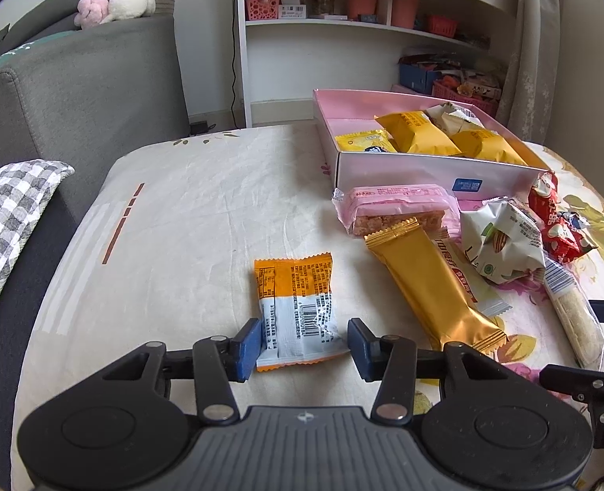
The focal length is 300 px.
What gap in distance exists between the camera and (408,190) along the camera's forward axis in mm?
213

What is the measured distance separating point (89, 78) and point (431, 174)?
20.60 inches

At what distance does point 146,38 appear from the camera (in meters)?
0.525

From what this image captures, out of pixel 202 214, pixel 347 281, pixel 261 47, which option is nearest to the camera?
pixel 347 281

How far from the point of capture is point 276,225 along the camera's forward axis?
227 millimetres

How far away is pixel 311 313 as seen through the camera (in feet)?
0.508

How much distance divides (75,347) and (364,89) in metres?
1.320

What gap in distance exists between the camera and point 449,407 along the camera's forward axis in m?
0.055

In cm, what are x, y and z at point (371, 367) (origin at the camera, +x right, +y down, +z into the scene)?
(2.6, 4.5, 10.0)

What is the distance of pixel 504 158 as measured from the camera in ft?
0.802

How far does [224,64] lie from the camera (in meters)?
0.929

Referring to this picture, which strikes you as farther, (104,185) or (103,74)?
(103,74)

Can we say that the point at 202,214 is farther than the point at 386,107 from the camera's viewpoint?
No

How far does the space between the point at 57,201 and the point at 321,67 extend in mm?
1087

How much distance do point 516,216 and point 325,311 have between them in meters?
0.141

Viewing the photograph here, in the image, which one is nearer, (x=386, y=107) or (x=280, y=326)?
(x=280, y=326)

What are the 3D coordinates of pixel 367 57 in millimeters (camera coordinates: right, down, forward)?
(271, -794, 1030)

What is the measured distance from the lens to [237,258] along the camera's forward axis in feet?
0.666

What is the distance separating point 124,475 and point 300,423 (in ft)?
0.127

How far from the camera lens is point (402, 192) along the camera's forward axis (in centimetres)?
21.1

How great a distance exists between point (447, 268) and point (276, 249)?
116 mm

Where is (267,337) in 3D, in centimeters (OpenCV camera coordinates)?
(-1.8, 4.8, 14.8)

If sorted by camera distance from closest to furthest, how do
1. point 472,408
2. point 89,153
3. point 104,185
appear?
1. point 472,408
2. point 104,185
3. point 89,153
